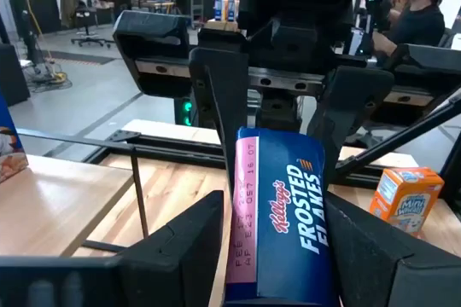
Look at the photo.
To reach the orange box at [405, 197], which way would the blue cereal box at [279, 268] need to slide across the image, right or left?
Right
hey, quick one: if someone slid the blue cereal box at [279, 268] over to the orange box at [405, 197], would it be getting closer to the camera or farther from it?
Farther
